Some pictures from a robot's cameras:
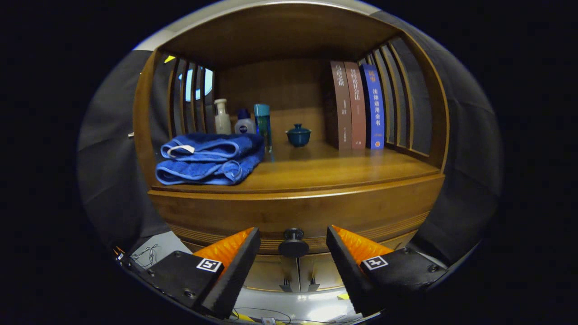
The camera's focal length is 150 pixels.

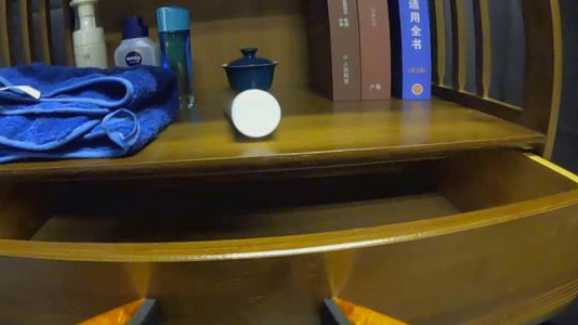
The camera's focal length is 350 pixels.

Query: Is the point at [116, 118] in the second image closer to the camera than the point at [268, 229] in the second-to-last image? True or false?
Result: False.
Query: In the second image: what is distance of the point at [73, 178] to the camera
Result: 21.8 cm.
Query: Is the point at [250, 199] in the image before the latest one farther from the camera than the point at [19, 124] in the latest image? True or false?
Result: False.
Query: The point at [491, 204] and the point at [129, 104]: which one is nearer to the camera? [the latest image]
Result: The point at [129, 104].
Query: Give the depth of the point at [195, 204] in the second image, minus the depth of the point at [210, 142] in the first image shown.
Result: 16.0 cm.
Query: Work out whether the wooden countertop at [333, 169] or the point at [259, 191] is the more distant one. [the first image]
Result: The wooden countertop at [333, 169].
